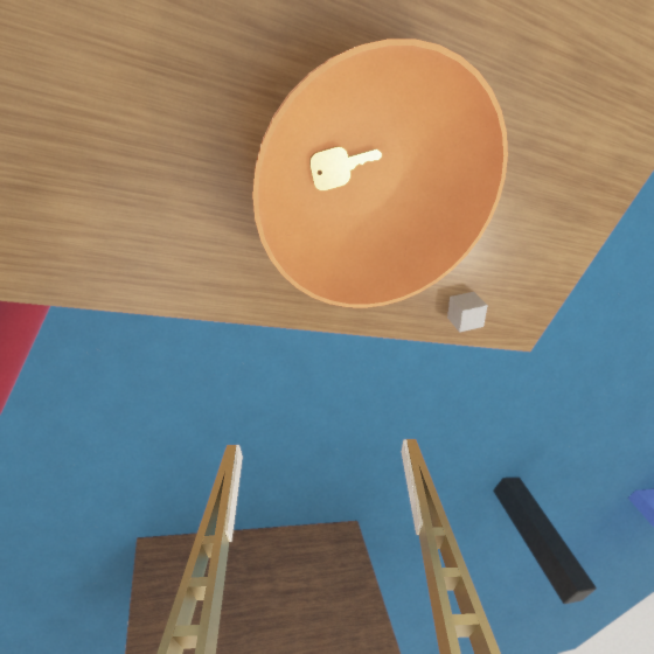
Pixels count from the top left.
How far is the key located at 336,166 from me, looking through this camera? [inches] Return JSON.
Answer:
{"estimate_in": 12.2}
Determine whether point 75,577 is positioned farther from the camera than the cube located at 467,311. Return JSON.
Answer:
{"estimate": true}
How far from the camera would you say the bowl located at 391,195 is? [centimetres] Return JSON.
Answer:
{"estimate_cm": 33.9}
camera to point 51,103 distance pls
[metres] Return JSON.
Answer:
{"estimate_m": 0.255}
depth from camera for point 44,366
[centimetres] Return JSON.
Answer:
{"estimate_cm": 107.1}
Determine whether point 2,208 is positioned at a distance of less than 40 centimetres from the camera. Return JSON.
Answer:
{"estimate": true}
